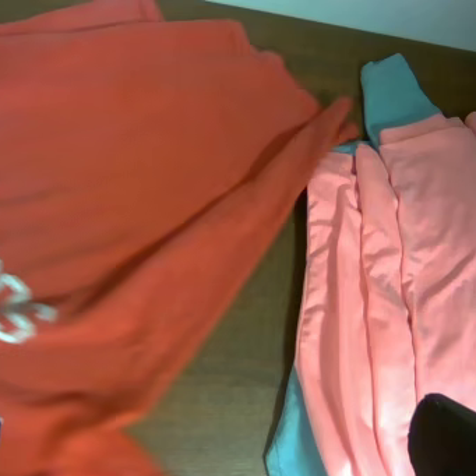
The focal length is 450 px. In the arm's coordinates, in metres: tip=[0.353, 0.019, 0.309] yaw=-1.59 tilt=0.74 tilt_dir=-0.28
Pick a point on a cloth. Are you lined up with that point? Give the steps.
Cloth: at (439, 314)
Where the gripper would land if lowered vertically: (117, 388)
Error right in the picture: about 0.295 m
Error up in the picture: about 0.068 m
Picture right, in the arm's axes = (cos(yaw), sin(yaw)) = (cos(-1.59), sin(-1.59)) = (-0.019, -1.000)
Picture up, in the arm's axes = (-sin(yaw), cos(yaw)) = (1.000, -0.019)
Move = error right * picture right + error up * picture up = 0.295 * (-0.019, -1.000) + 0.068 * (1.000, -0.019) = (0.062, -0.296) m
Goal = tip + move = (0.353, 0.019) + (0.062, -0.296) = (0.415, -0.277) m
Distance to move = sqrt(0.062^2 + (-0.296)^2) = 0.302 m
Lined up (within 0.02 m)? 0.302 >= 0.02, so no
